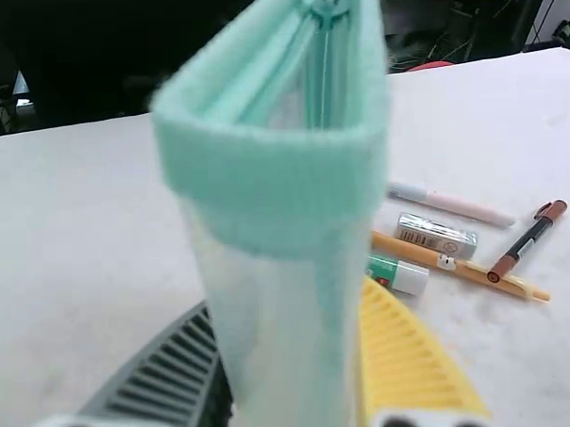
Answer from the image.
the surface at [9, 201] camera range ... 0.35 meters
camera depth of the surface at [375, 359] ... 0.12 meters
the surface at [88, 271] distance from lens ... 0.30 meters
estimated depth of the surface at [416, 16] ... 2.17 meters
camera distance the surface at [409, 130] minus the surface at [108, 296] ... 0.18 meters
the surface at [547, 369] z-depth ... 0.26 meters
